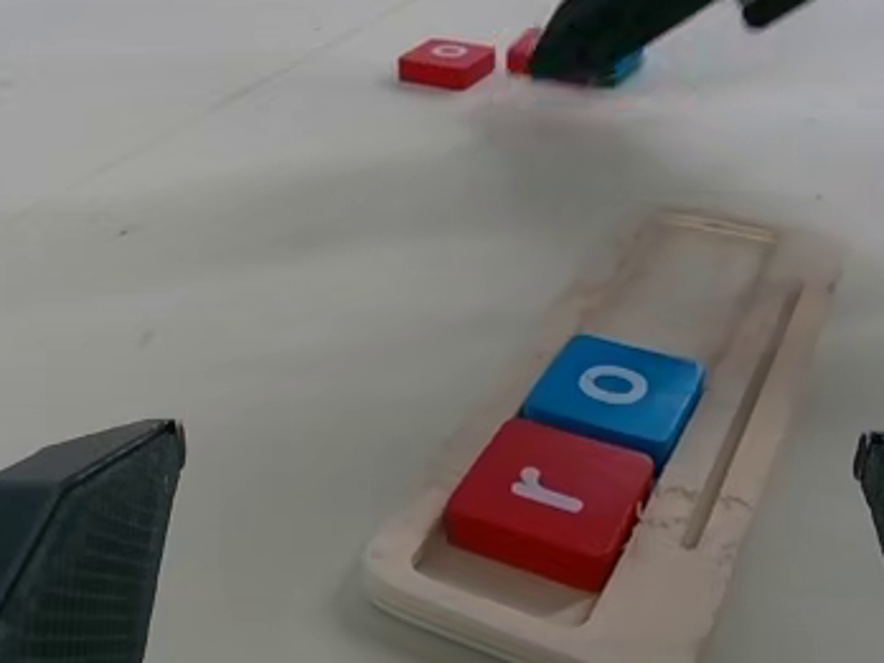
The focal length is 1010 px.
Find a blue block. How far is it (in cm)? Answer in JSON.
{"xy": [608, 392], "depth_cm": 22.3}
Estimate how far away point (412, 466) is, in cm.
22.7
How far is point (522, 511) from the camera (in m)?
0.195
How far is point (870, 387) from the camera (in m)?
0.244
